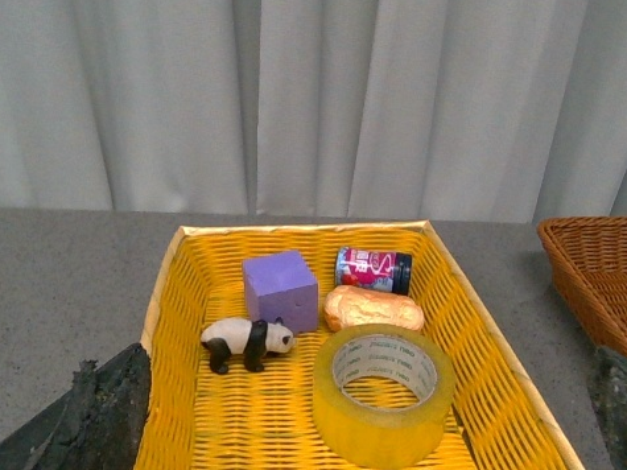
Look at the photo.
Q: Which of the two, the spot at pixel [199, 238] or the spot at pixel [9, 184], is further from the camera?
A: spot at pixel [9, 184]
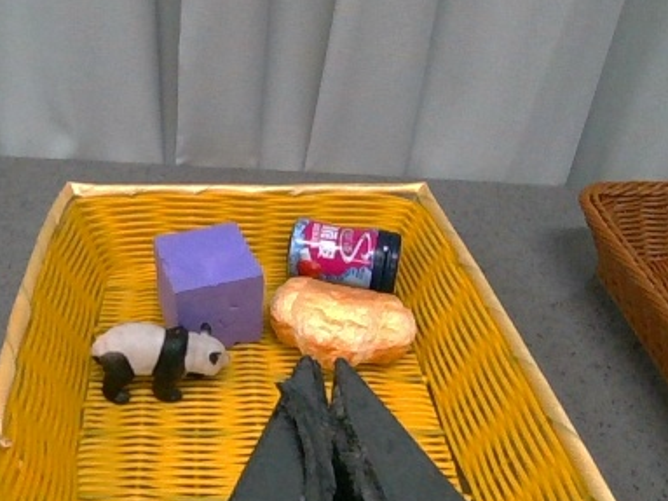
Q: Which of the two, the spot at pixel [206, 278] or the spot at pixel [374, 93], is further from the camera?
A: spot at pixel [374, 93]
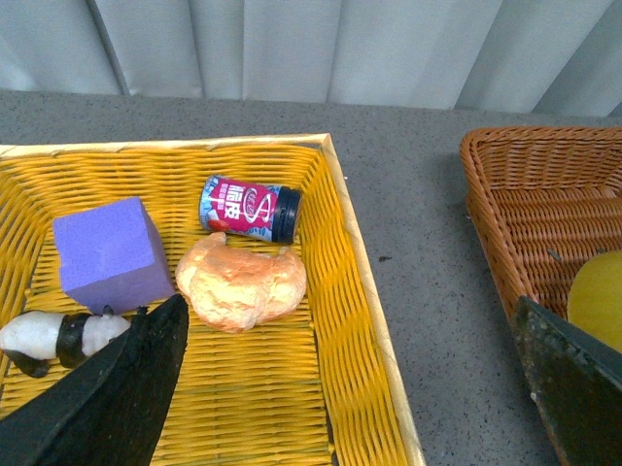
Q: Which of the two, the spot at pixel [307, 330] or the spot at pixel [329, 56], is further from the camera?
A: spot at pixel [329, 56]
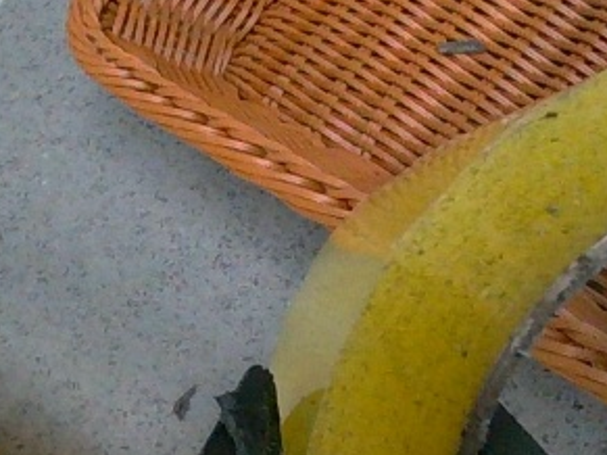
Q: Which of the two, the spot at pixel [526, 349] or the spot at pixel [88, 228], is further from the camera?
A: spot at pixel [88, 228]
